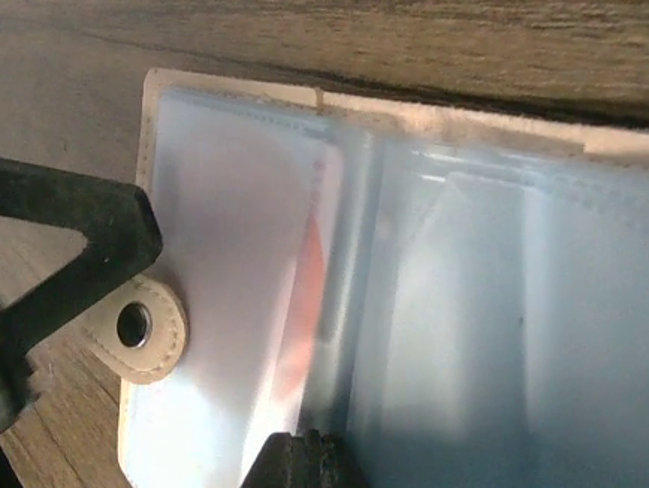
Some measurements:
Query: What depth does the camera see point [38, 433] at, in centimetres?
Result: 21.4 centimetres.
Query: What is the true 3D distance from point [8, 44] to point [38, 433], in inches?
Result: 5.8 inches.
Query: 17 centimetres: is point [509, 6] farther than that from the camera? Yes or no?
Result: No.
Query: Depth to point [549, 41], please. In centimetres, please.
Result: 7.1 centimetres.
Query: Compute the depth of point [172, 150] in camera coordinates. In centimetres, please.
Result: 12.1 centimetres.
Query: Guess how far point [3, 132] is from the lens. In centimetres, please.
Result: 22.4 centimetres.
